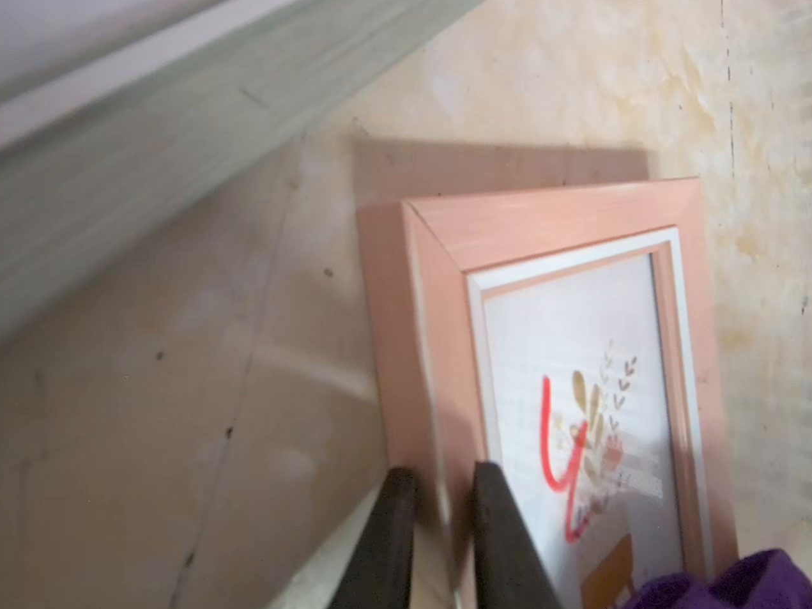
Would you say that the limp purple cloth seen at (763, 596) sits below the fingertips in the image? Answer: Yes.
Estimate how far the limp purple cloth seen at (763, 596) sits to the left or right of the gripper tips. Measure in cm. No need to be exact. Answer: 11 cm to the right.
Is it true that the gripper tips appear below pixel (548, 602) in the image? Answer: No.
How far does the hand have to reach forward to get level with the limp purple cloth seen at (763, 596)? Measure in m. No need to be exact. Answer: 0.02 m.
